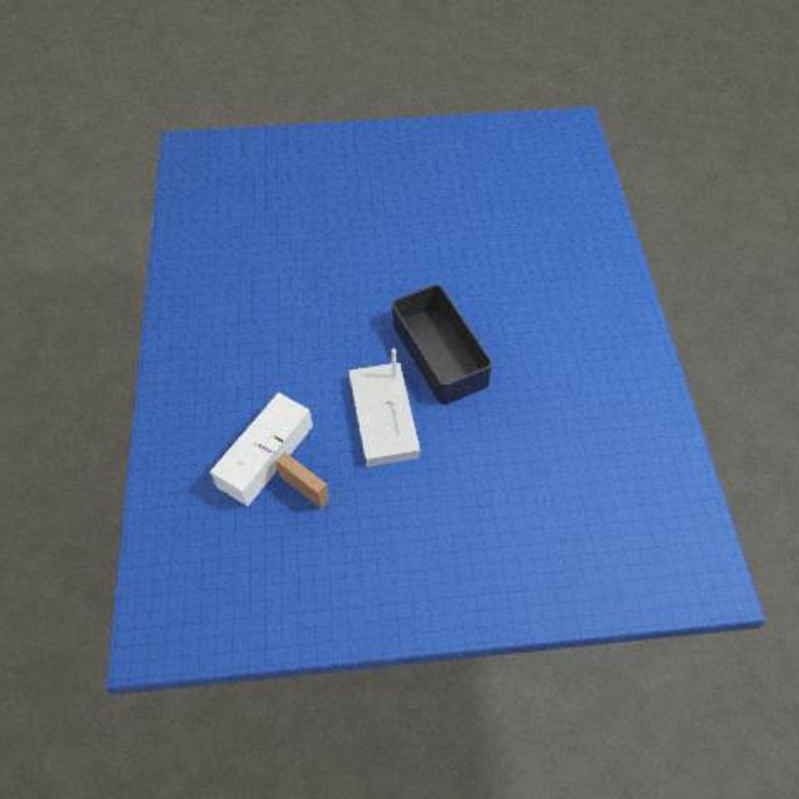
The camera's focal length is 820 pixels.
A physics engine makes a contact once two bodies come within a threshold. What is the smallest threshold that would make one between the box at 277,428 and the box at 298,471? 9 millimetres
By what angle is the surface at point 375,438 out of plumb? 90°
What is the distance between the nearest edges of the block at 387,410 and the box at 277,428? 62 millimetres
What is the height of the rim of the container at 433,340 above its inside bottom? 48 millimetres
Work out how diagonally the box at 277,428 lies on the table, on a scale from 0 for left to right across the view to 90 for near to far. 57°
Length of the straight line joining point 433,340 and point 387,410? 145 millimetres
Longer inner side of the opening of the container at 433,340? 158 millimetres
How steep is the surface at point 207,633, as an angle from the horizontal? 0°
